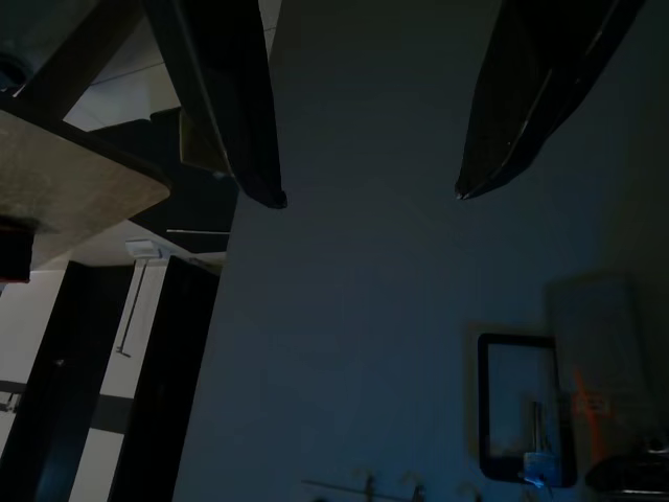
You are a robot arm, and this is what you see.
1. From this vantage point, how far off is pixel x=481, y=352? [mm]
475 millimetres
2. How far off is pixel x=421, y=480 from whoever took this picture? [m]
0.466 metres
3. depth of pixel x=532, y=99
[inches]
2.9 inches
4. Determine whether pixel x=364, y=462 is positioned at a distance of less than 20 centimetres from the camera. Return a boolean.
False
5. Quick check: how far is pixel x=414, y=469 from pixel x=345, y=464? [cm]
7.9 centimetres
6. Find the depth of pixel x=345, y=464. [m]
0.493 metres
